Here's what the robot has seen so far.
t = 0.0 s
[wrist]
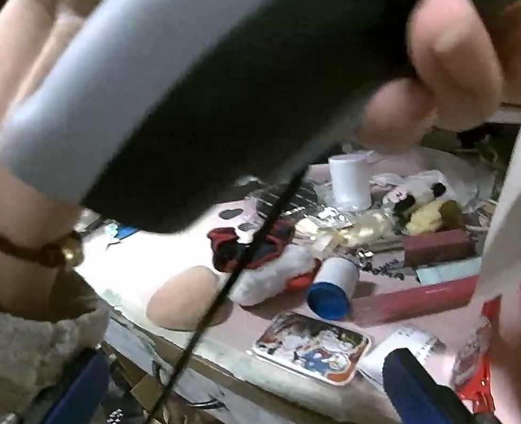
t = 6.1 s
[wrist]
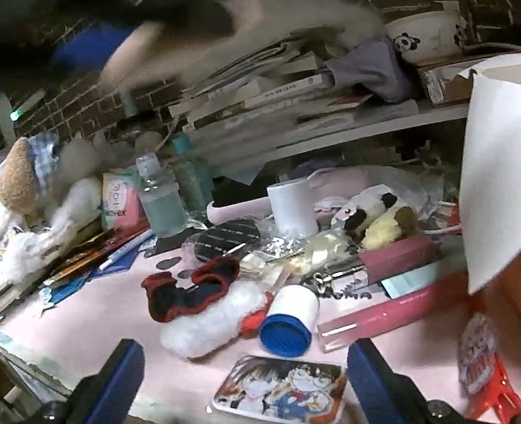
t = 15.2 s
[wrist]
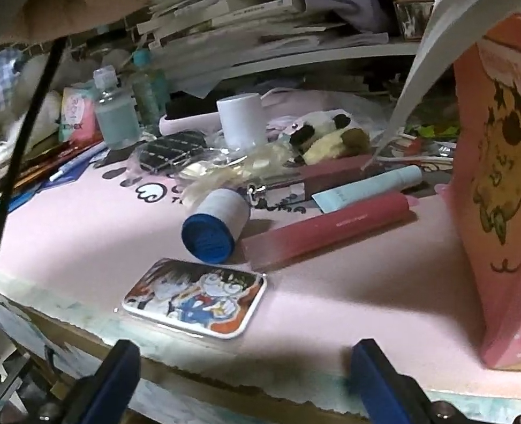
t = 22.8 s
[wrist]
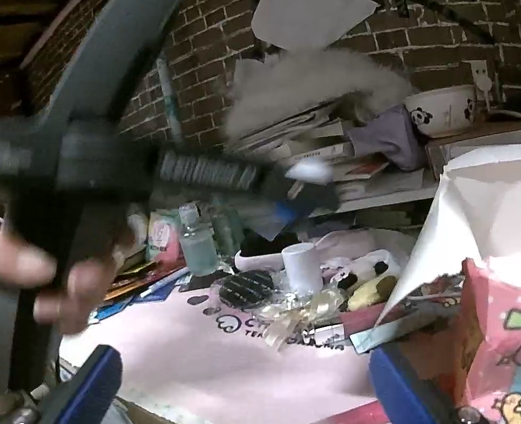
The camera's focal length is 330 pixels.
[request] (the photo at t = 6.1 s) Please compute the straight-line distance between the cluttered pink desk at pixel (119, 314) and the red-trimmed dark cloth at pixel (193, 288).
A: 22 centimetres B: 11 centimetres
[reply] B: 11 centimetres
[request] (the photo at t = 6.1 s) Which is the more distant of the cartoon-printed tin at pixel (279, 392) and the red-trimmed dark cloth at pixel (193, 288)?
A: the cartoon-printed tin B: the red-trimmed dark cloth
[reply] B: the red-trimmed dark cloth
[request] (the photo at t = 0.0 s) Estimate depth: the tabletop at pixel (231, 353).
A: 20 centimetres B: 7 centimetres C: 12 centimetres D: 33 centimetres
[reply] A: 20 centimetres
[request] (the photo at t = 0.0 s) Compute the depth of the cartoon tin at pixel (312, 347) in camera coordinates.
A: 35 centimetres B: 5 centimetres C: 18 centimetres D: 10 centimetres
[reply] C: 18 centimetres
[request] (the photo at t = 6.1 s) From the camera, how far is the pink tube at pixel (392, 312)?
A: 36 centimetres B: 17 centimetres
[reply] B: 17 centimetres
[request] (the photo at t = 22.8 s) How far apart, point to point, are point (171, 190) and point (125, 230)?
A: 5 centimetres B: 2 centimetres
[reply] A: 5 centimetres
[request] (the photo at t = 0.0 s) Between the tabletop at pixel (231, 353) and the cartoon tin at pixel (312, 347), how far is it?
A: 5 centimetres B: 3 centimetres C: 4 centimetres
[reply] A: 5 centimetres
